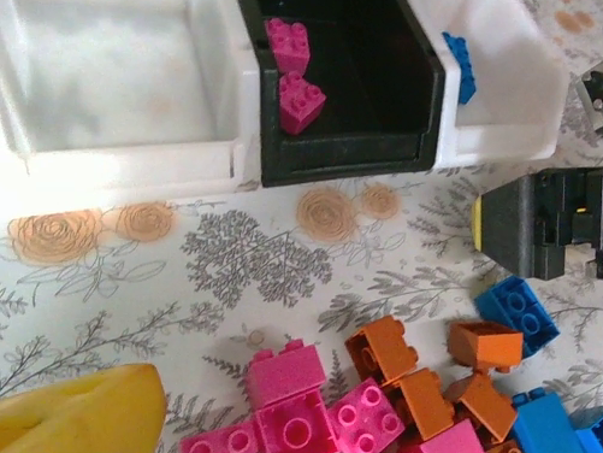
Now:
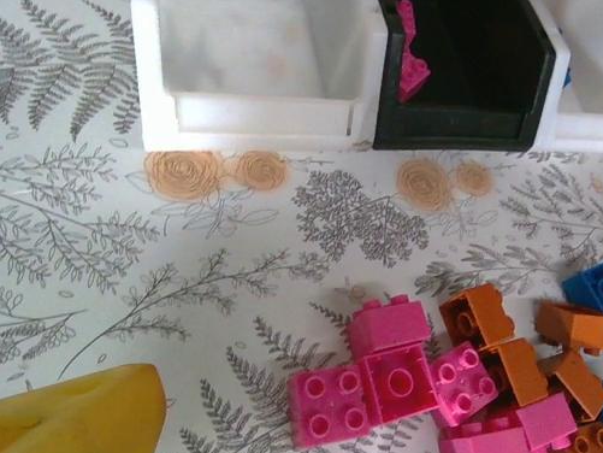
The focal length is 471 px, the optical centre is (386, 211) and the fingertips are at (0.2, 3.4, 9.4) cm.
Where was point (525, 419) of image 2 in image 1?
out of view
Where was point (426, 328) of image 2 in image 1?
[327, 369]
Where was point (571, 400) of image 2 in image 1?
[478, 425]
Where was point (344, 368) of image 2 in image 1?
[237, 425]
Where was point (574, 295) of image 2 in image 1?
[486, 311]
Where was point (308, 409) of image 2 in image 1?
out of view
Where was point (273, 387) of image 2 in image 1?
out of view
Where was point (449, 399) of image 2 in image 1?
[351, 442]
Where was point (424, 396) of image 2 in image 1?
[324, 443]
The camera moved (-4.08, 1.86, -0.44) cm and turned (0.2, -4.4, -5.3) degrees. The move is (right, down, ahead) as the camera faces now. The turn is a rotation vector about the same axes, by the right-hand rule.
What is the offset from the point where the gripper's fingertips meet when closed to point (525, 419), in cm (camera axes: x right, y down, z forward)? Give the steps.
Match in image 1: out of view, so can't triangulate
Depth ≈ 22.8 cm
Right of the camera = (x − centre x) × depth / focal length = (525 − 386) × 22.8 / 471 = 6.7 cm
Down from the camera = (y − centre y) × depth / focal length = (419 − 211) × 22.8 / 471 = 10.1 cm
Offset = (right, down, depth) − fingertips = (6.7, 10.1, 22.8) − (0.2, 3.4, 9.4) = (6.5, 6.7, 13.4) cm
Would the fingertips close on that exact spot? no
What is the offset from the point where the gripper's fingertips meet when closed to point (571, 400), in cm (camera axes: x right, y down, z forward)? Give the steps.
Match in image 1: (478, 425)
Lens distortion: small
Without the rotation = (478, 425) rotated by (-0.2, 4.4, 5.3) degrees = (496, 440)
Shift in x = 496 − 571 = -75 px
Pixels from centre = 496 − 386 = 110 px
Depth = (focal length × move right − pixels from centre × move ahead) / shift = (471 × (-4.08) − 110 × (-0.44)) / (-75) = (-1921.68 − (-48.4)) / (-75) = -1873.28 / (-75) = 25.0 cm
Right of the camera ≈ 9.9 cm
Down from the camera ≈ 10.1 cm
Offset = (right, down, depth) − fingertips = (9.9, 10.1, 25.0) − (0.2, 3.4, 9.4) = (9.7, 6.7, 15.6) cm
Would the fingertips close on that exact spot? no
